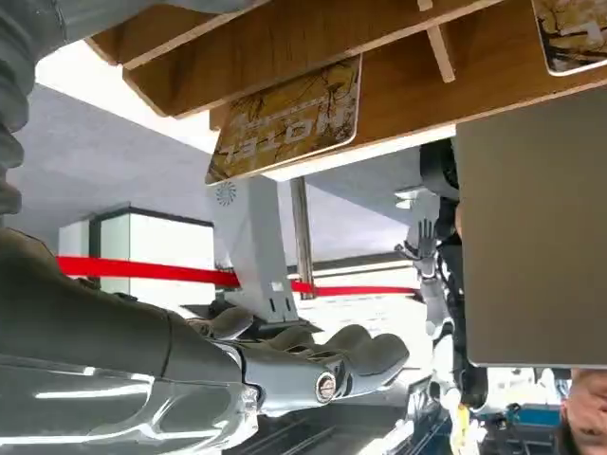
the spot at (488, 318) depth estimate ... 24.2 cm
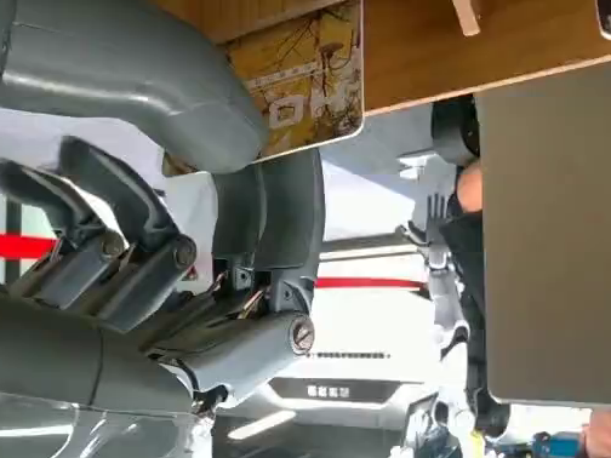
the rack seen at (502, 32) depth estimate ... 13.6 cm
